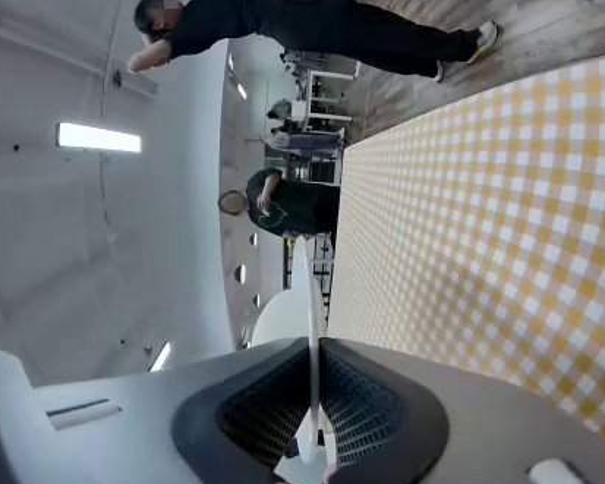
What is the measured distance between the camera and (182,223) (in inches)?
146.53

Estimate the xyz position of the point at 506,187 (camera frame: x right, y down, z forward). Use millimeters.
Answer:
(163, -42, 133)

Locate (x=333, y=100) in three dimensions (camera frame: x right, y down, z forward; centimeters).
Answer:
(52.3, -251.9, 347.3)

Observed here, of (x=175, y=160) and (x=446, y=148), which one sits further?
(x=175, y=160)

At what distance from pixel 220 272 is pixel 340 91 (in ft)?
13.078

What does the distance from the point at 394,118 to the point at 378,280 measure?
6.316 ft

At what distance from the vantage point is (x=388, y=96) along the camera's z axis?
5.912 feet

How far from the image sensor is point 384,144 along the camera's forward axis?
15.23 inches

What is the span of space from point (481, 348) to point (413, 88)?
1.932 meters

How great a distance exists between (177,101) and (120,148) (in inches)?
69.10

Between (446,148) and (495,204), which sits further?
(446,148)

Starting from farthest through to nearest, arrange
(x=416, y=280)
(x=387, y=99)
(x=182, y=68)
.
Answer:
(x=182, y=68), (x=387, y=99), (x=416, y=280)

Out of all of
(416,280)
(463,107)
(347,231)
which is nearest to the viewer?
(463,107)

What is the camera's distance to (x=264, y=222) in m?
1.890

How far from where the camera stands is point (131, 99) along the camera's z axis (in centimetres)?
251.3

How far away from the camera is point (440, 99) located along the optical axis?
3.657ft

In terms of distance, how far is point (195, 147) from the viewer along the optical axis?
3350mm

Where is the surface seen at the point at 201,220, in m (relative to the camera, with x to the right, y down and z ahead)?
(-1.778, -0.355, 3.730)

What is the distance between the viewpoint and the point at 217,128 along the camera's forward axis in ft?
10.723

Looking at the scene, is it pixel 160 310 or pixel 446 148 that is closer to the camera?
pixel 446 148

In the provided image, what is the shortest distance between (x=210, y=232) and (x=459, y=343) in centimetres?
404.2

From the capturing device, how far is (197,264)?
13.069 feet

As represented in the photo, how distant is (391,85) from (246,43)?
4.843 m
